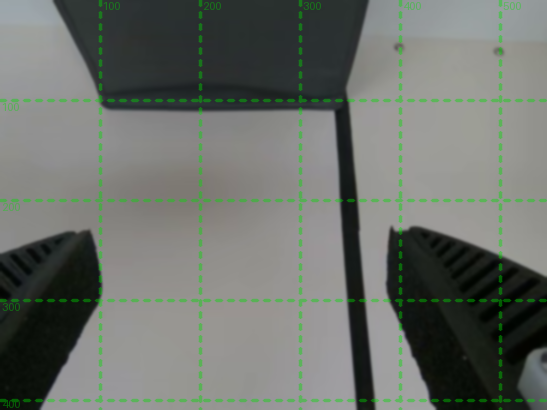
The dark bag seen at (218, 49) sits 44 cm from the camera.
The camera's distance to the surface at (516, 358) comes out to 7 cm.
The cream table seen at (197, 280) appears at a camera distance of 44 cm.
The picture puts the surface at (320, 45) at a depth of 45 cm.
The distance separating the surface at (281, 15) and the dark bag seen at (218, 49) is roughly 7 cm.
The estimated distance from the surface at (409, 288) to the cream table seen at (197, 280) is 36 cm.
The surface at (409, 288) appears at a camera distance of 10 cm.
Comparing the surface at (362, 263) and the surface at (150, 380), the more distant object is the surface at (362, 263).
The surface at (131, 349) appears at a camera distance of 41 cm.
